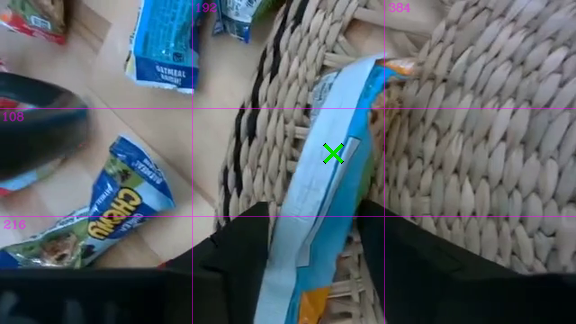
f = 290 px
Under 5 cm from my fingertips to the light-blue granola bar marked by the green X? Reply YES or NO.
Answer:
YES.
